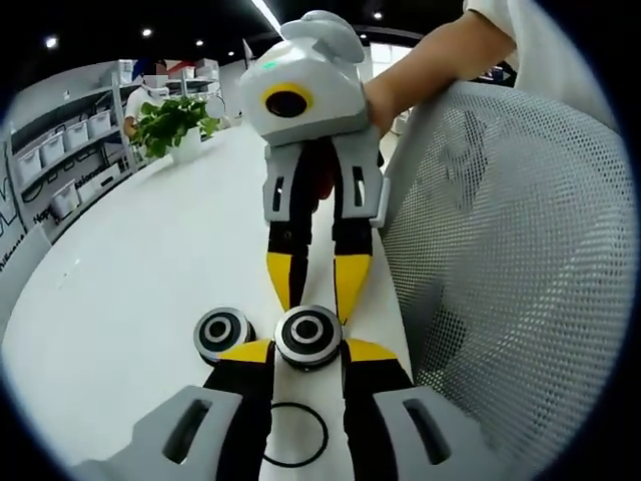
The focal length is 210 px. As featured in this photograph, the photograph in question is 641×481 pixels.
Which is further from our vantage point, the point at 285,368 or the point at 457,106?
the point at 457,106

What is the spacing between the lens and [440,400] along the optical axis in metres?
0.046

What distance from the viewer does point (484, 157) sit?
12.2 centimetres

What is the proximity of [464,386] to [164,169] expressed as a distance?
3.351 ft

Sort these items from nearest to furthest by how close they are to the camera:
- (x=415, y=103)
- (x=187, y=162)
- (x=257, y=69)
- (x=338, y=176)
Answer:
(x=257, y=69)
(x=338, y=176)
(x=415, y=103)
(x=187, y=162)

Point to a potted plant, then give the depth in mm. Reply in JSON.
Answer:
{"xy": [175, 121], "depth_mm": 547}

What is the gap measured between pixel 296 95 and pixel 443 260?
16.0 centimetres

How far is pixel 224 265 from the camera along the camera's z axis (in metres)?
0.199

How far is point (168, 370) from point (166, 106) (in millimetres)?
859

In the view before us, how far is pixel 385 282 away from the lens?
169 mm

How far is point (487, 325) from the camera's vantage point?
97mm

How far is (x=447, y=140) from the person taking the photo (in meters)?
0.163

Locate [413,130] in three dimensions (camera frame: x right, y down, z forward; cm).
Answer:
(11.9, -13.8, 21.1)

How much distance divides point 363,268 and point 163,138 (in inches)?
33.12

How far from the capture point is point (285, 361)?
0.398 ft

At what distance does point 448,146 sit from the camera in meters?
0.162

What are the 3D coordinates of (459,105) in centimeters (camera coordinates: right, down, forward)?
(14.7, -14.2, 14.3)

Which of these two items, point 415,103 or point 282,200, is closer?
point 282,200
